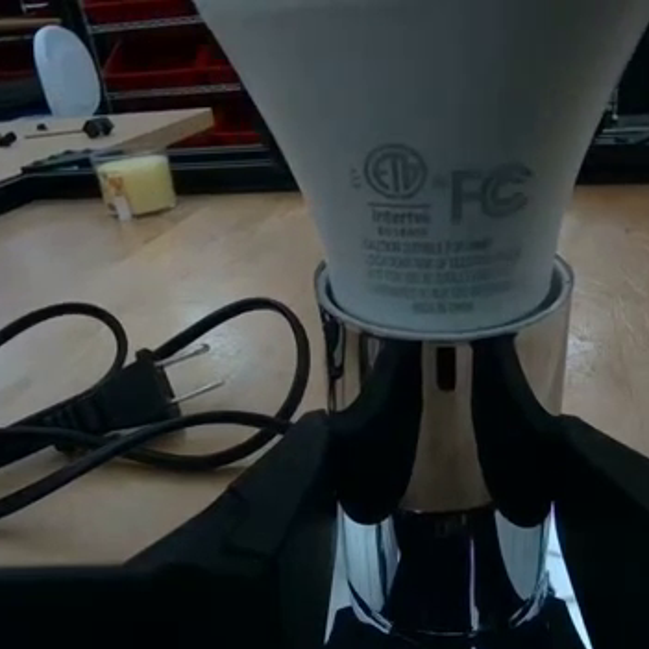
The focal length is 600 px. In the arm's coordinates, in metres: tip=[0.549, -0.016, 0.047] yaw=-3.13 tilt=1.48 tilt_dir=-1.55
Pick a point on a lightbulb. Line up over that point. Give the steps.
Lightbulb: pixel (431, 98)
Where the gripper would land: (452, 618)
Gap right in the picture ≈ -0.002 m
Gap up in the picture ≈ -0.026 m (measured in the arm's xy plane; from this camera angle, the point appears above the landing spot)
Picture right, in the arm's axes = (cos(yaw), sin(yaw)) = (cos(-3.13), sin(-3.13)) = (-1.000, -0.012)
Picture up, in the arm's axes = (-sin(yaw), cos(yaw)) = (0.012, -1.000)
Move = gap right × picture right + gap up × picture up = -0.002 × (-1.000, -0.012) + (-0.026) × (0.012, -1.000) = (0.002, 0.026) m
Goal = tip + move = (0.549, -0.016) + (0.002, 0.026) = (0.551, 0.010) m
Distance to move = √(0.002² + 0.026²) = 0.026 m
Lined up before the move (within 0.02 m)? 0.026 ≥ 0.02, so no
